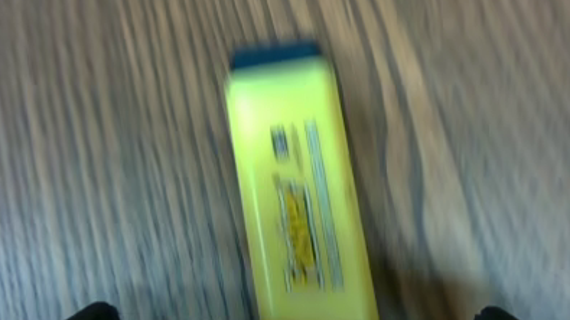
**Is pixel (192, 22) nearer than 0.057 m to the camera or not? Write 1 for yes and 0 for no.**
0

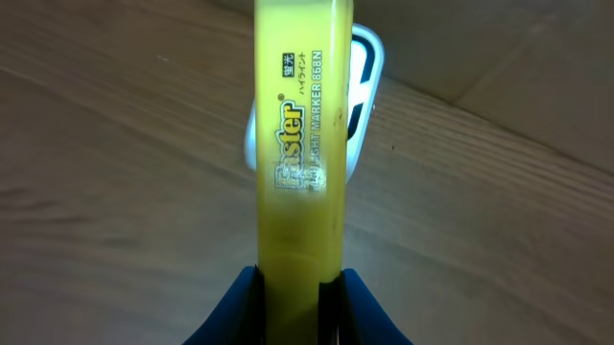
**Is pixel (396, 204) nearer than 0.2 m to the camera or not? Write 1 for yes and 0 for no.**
0

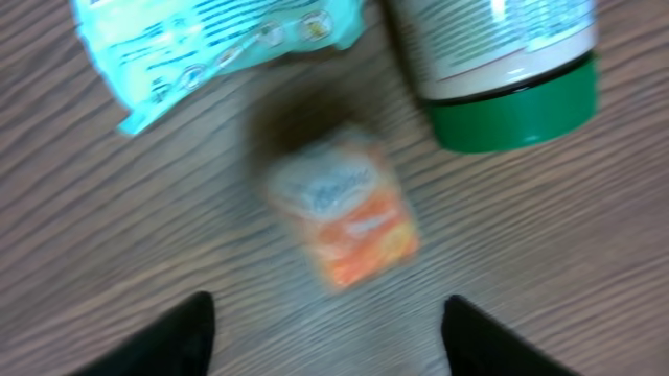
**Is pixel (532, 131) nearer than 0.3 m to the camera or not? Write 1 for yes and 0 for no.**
1

